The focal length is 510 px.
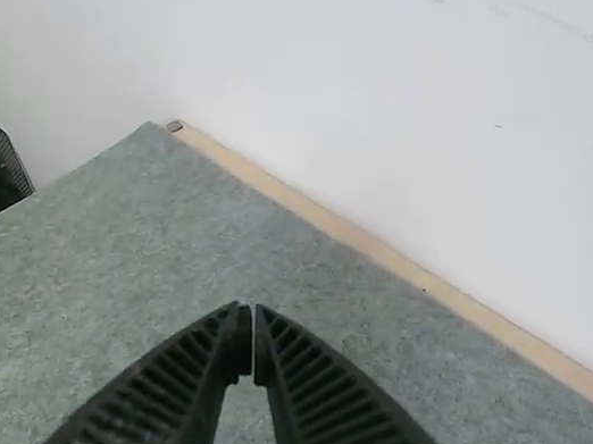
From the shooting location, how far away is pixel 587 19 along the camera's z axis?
0.858 feet

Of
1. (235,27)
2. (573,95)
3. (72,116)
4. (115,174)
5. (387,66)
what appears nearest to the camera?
(573,95)

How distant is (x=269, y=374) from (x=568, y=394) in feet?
1.104

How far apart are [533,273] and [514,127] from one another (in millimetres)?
113

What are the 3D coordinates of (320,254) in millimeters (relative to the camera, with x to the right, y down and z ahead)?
(21, 28, 437)

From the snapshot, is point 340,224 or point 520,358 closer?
point 520,358

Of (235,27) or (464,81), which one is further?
(235,27)

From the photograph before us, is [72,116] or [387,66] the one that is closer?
[387,66]

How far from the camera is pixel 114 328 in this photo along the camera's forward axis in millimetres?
392

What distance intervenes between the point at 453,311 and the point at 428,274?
3.7cm

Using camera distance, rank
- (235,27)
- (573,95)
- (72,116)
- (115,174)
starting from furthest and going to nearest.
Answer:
(72,116) → (115,174) → (235,27) → (573,95)

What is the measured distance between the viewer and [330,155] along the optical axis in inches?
16.93

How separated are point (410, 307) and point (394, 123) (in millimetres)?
144

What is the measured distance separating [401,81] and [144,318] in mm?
257

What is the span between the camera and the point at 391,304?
410 mm

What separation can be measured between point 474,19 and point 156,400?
10.97 inches

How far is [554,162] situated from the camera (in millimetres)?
314

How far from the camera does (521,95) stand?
0.304 metres

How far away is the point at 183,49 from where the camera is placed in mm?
469

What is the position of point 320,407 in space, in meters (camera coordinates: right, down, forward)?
(0.004, 0.034, 0.094)

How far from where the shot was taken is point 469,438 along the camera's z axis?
1.143 feet

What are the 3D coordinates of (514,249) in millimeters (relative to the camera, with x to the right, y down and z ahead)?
(153, 19, 370)

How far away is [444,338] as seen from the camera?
1.288ft
